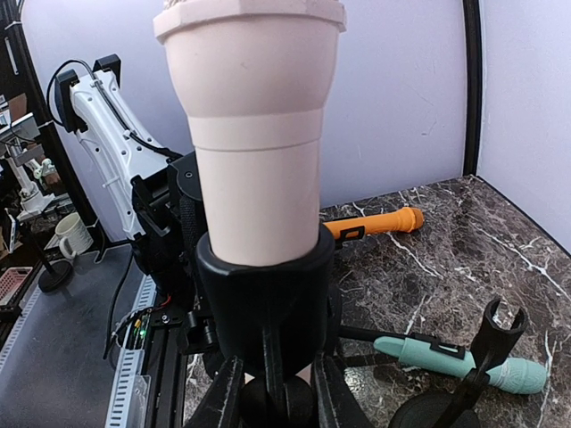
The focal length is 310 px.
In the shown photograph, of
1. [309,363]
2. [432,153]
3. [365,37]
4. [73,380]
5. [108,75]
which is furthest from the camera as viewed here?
[432,153]

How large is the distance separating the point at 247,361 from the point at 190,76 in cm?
8.4

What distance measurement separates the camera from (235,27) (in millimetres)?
53

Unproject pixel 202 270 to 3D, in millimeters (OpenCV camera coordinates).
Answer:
(-22, 16, 86)

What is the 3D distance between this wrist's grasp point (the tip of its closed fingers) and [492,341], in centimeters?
17.8

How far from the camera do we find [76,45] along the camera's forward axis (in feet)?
1.575

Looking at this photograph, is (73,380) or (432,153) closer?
(73,380)

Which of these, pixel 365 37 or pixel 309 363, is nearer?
pixel 309 363

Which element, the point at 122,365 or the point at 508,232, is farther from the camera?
the point at 508,232

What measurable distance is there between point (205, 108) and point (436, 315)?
0.451m

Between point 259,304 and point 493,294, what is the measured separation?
478mm

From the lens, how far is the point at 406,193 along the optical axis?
678mm

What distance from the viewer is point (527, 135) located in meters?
0.484

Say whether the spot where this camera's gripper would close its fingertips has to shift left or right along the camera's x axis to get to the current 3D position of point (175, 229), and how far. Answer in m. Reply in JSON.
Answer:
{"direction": "left", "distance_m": 0.101}

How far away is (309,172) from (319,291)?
0.035 meters

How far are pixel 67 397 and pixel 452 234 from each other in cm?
75.8

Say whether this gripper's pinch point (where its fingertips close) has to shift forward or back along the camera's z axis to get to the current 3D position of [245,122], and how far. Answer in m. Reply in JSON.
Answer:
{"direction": "back", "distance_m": 0.028}

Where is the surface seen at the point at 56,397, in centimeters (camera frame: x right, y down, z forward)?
(-37.6, 31.1, 36.0)

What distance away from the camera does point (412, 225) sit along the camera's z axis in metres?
0.539

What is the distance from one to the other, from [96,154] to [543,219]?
0.850 metres

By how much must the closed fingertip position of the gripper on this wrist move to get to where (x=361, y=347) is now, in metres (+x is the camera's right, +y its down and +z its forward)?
(0.117, 0.132, 0.292)

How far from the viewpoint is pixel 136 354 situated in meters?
0.431

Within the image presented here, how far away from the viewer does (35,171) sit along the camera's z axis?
0.950m

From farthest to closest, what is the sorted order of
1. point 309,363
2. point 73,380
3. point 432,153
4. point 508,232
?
1. point 432,153
2. point 508,232
3. point 73,380
4. point 309,363

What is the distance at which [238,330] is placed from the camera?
3.40 inches

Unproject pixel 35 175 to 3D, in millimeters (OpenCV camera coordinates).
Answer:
(-974, -159, 956)

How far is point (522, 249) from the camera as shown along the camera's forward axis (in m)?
0.444
